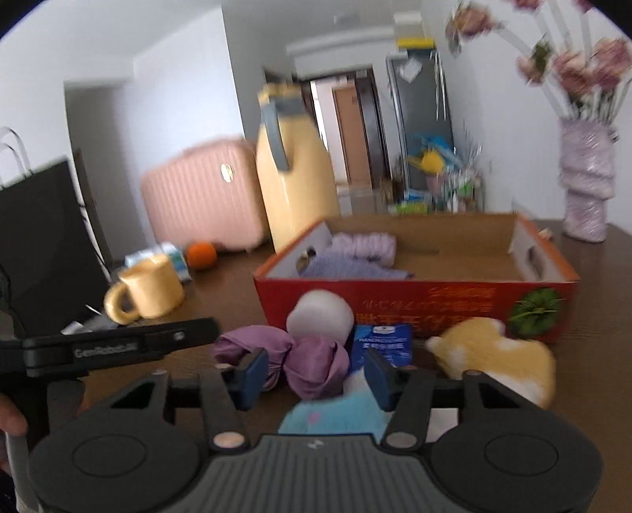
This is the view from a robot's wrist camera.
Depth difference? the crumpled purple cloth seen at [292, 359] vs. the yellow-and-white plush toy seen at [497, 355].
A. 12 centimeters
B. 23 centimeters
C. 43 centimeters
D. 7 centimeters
D
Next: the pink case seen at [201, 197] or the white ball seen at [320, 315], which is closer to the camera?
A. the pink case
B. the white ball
B
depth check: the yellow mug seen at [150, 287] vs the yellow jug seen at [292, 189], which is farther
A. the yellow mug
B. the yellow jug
B
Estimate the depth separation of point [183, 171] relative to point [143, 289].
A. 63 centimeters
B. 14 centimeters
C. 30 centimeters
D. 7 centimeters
B
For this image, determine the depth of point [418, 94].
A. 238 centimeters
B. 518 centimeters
A
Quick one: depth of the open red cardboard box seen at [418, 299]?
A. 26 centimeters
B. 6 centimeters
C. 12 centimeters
A
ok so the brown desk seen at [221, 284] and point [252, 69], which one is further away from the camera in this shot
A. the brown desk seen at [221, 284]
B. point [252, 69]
B
